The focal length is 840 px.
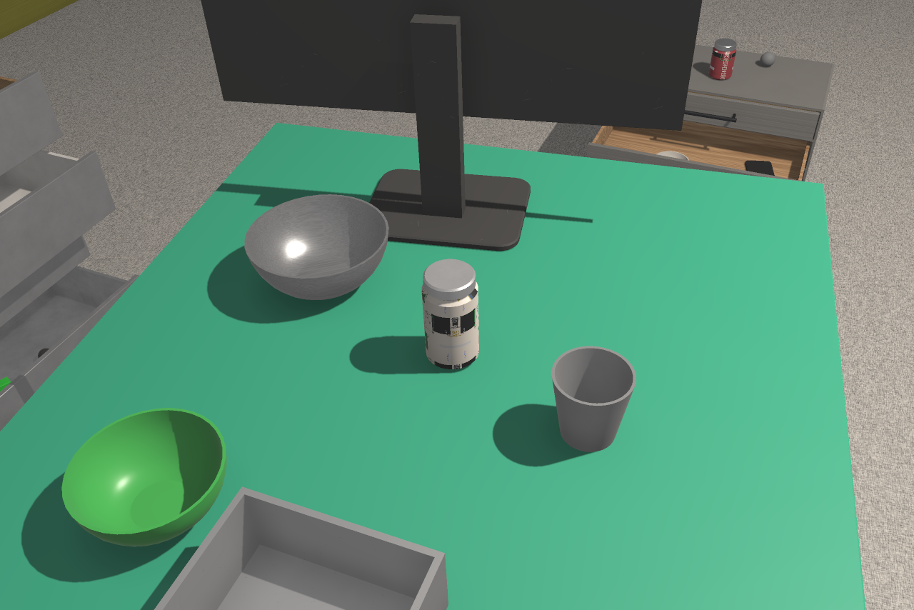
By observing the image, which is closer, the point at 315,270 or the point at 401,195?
the point at 315,270

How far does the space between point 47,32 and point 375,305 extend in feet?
11.72

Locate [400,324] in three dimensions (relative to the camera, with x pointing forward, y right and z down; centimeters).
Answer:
(100.1, -6.7, 2.3)

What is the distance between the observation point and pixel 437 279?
0.88 meters

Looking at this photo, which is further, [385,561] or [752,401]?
[752,401]

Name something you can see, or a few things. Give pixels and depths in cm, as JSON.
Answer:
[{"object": "jar", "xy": [450, 313], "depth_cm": 88.0}, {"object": "bowl", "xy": [318, 245], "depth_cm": 110.5}]

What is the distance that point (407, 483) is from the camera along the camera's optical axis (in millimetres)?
822

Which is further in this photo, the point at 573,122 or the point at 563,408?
the point at 573,122

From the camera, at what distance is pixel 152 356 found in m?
0.97

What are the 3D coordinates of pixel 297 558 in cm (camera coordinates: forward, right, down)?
(75.8, -14.4, 22.8)

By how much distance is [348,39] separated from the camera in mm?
1041

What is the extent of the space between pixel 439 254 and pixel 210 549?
20.64 inches

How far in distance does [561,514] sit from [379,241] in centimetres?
43.6

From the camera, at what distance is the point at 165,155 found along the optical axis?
297.7 cm

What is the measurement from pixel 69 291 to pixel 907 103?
290.0 centimetres

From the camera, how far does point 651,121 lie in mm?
1034

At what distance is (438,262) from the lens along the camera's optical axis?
35.42 inches

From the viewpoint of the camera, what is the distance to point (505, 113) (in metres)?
1.06
